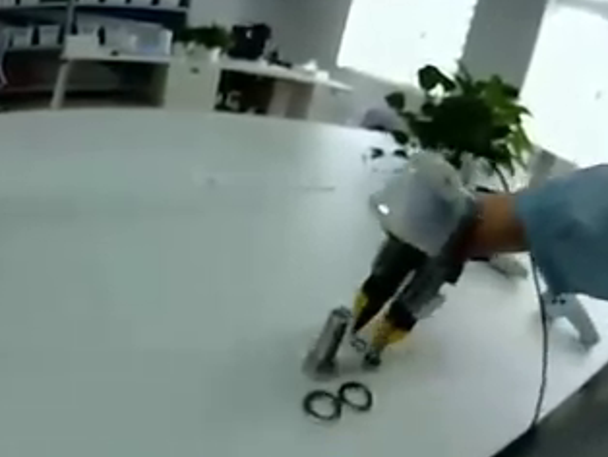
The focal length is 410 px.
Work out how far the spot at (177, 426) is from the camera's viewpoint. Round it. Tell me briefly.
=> The distance between the lens and the spot at (177, 426) is 11 inches.
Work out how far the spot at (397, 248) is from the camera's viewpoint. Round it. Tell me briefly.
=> The distance between the lens and the spot at (397, 248) is 16 inches.
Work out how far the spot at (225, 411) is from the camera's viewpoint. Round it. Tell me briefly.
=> The distance between the lens and the spot at (225, 411) is 12 inches.
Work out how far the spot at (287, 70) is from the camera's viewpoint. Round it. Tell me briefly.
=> The distance between the lens and the spot at (287, 70) is 132 inches.
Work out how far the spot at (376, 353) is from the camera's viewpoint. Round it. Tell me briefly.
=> The distance between the lens and the spot at (376, 353) is 16 inches.
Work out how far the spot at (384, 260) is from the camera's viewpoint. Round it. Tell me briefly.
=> The distance between the lens and the spot at (384, 260) is 16 inches.
